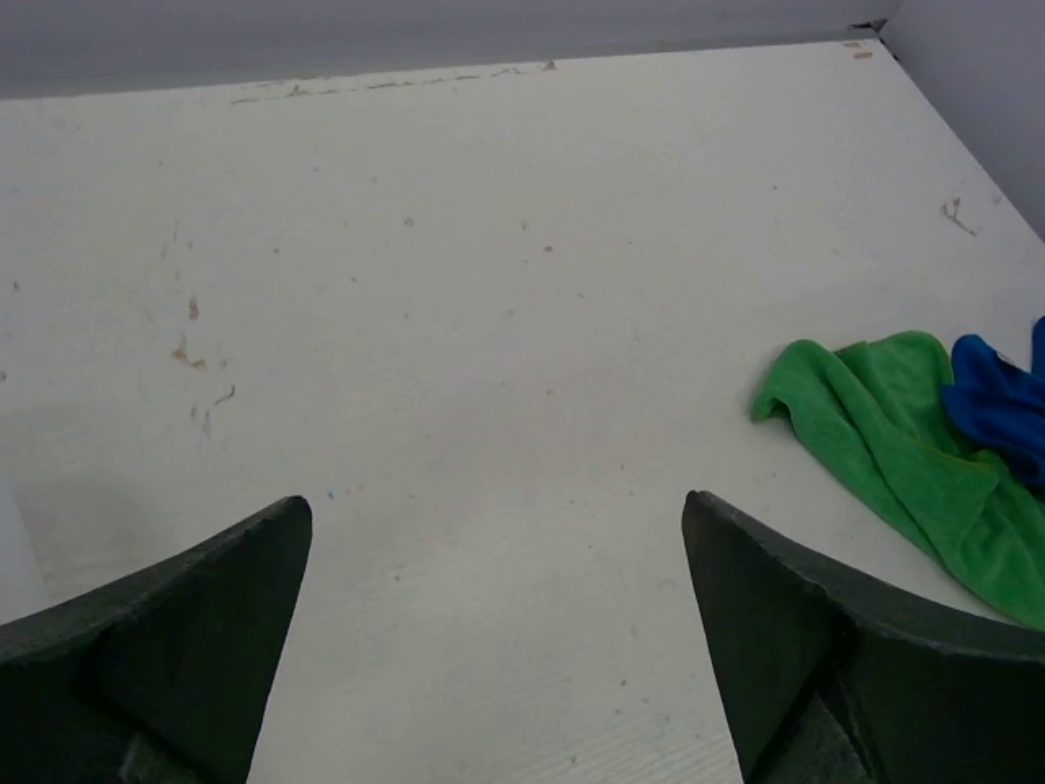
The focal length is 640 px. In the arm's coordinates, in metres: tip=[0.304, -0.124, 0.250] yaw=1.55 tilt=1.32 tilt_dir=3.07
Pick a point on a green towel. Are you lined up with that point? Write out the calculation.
Green towel: at (861, 404)
Spot straight below the gripper: (427, 629)
Error right in the image: about 0.305 m
Error up in the image: about 0.164 m
Image right, in the arm's axes = (cos(yaw), sin(yaw)) = (cos(1.55), sin(1.55)) = (0.021, 1.000)
Image up, in the arm's axes = (-sin(yaw), cos(yaw)) = (-1.000, 0.021)
Move = error right * image right + error up * image up = 0.305 * (0.021, 1.000) + 0.164 * (-1.000, 0.021) = (-0.158, 0.308) m
New position = tip + move = (0.304, -0.124) + (-0.158, 0.308) = (0.146, 0.184) m
Distance to move = sqrt((-0.158)^2 + 0.308^2) = 0.346 m
Lined up (within 0.02 m)? 0.346 >= 0.02, so no
